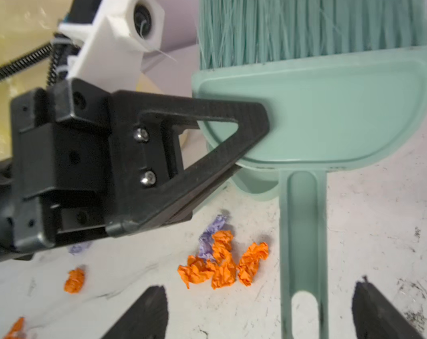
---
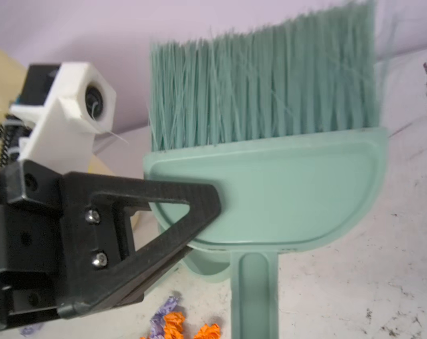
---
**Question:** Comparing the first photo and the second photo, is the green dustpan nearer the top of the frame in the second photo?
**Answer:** No

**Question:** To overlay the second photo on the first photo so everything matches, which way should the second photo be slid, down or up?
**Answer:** Up

